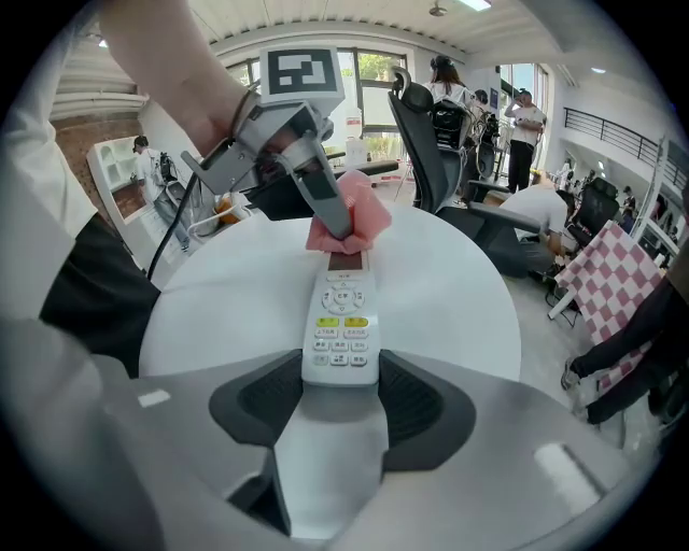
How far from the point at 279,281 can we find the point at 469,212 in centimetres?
56.4

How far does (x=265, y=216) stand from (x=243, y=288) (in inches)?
8.38

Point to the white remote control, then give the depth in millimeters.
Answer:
(341, 319), 110 millimeters

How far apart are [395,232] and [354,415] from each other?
8.96 inches

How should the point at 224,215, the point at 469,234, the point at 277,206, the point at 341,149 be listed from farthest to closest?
the point at 341,149 > the point at 224,215 > the point at 469,234 > the point at 277,206

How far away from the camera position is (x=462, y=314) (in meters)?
0.131

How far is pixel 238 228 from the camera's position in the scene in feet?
0.999

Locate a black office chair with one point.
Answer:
(430, 129)

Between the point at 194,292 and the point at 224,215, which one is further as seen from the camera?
the point at 224,215

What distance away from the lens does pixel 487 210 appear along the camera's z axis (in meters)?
0.374

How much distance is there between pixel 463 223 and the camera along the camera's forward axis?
66.9 cm

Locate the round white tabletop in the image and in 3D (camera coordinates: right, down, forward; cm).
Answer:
(463, 290), at (12.9, 1.9, 15.0)

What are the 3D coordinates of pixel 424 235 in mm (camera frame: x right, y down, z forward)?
(124, -57, 228)

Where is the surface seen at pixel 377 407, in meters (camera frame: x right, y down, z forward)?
(0.023, 0.090, 0.089)

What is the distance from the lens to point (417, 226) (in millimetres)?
247

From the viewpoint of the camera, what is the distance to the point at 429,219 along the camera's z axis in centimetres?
26.3

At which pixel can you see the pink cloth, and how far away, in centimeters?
(368, 222), 16.1 centimeters

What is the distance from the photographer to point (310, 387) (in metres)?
0.103

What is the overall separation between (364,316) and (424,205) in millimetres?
641

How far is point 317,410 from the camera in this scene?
0.296 feet

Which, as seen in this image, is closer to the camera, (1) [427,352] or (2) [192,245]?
(1) [427,352]
